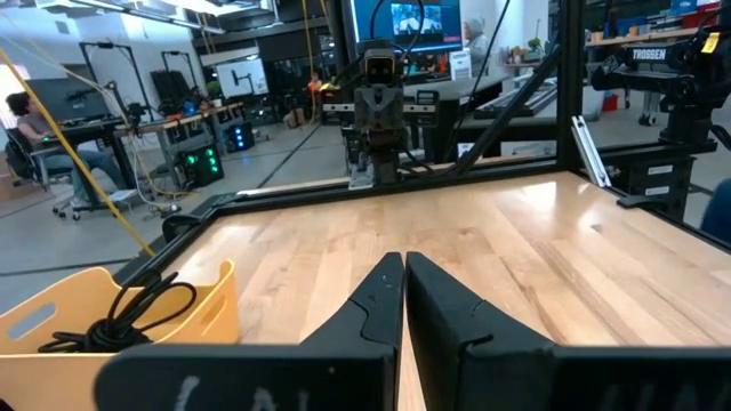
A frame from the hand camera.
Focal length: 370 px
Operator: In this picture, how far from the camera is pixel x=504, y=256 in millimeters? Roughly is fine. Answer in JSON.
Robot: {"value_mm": 463}
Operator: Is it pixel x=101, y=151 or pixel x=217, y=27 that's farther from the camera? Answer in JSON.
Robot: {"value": "pixel x=217, y=27"}
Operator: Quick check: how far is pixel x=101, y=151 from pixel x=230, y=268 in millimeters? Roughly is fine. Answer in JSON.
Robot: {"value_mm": 4801}
